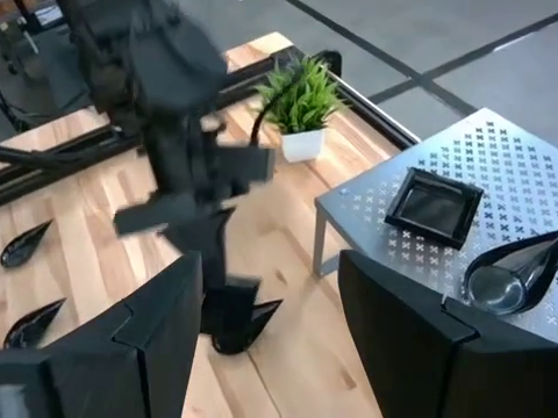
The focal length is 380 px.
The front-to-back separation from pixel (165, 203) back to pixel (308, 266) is 24.4cm.
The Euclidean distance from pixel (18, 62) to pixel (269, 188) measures 260.8cm.
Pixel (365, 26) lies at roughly 249.2cm from the camera.
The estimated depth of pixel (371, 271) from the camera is 9.3cm.
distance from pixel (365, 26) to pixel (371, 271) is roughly 273.4cm
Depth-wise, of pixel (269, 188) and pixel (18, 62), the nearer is pixel (269, 188).
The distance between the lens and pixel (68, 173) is 63.8cm.
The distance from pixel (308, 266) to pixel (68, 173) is 45.4cm.
